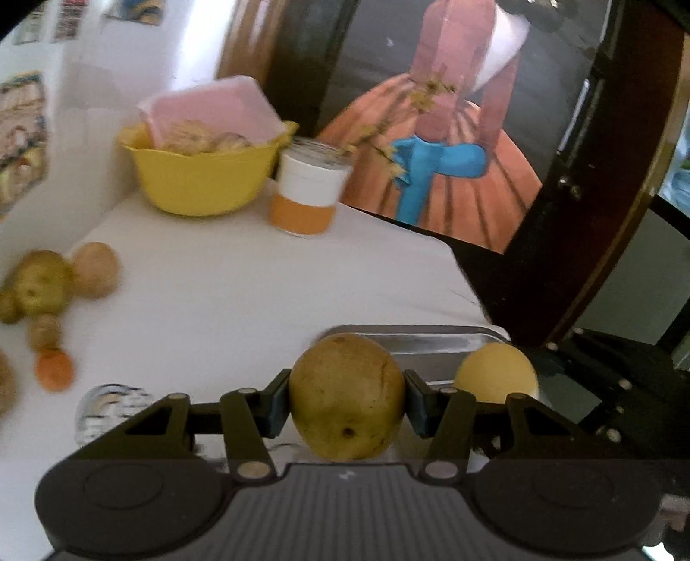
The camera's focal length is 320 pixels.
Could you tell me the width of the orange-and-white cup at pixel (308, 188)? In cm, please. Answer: 7.8
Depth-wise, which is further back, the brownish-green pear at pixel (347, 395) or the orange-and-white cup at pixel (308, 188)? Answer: orange-and-white cup
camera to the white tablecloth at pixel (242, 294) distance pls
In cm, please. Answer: 27.4
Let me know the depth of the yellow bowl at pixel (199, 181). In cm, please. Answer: 28.6
